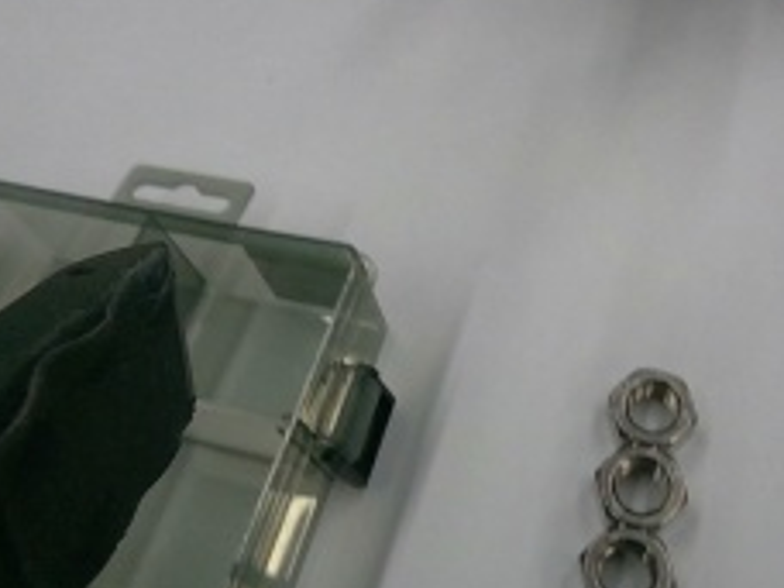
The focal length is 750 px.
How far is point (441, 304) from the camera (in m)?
0.227
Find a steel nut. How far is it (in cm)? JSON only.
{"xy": [624, 551], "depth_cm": 18.6}
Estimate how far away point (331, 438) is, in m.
0.177
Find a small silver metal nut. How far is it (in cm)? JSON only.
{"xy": [641, 462], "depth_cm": 19.3}
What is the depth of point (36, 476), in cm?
6.3
